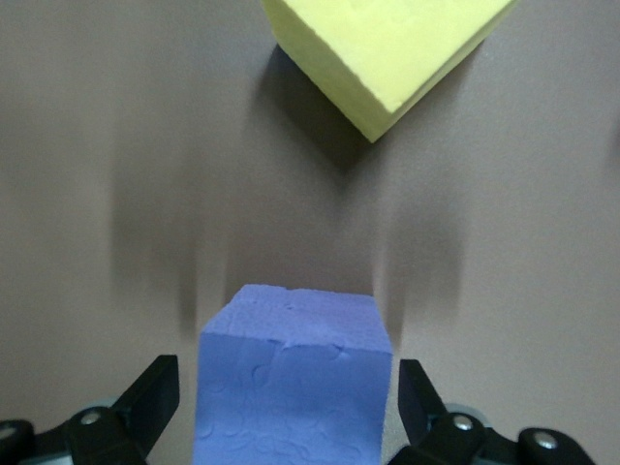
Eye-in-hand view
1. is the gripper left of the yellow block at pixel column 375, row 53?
yes
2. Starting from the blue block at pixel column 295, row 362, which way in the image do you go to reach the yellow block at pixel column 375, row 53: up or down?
up
